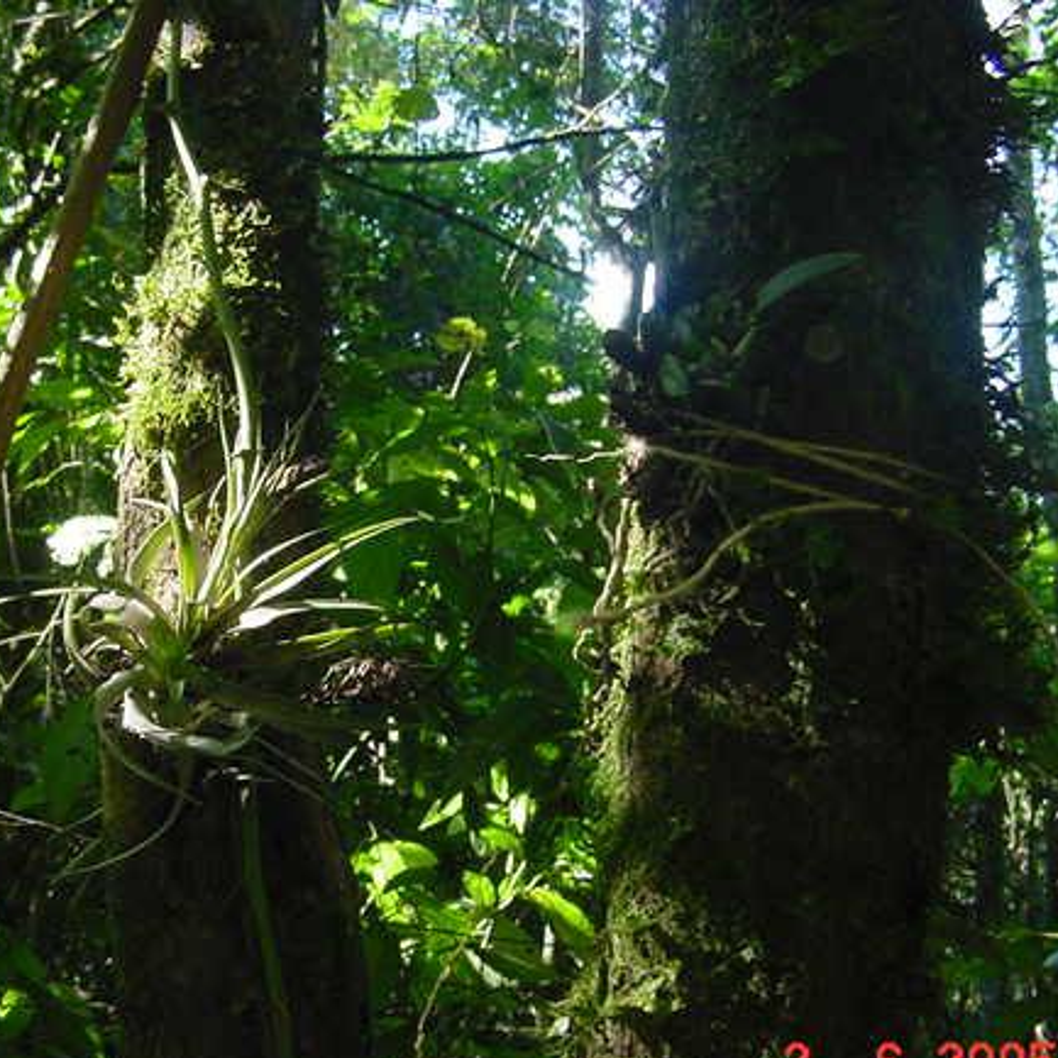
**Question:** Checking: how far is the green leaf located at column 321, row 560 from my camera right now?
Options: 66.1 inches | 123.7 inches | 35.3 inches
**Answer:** 66.1 inches

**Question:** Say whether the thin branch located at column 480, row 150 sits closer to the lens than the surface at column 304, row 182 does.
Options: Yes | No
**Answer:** No

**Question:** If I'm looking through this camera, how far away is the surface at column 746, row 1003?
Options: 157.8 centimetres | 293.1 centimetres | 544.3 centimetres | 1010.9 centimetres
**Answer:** 157.8 centimetres

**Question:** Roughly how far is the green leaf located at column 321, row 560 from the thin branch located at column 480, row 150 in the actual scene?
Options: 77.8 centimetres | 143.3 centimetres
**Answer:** 77.8 centimetres

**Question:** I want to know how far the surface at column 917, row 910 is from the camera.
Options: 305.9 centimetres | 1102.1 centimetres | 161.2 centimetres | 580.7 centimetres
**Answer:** 161.2 centimetres

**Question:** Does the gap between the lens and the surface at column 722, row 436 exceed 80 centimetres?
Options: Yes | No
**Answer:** Yes

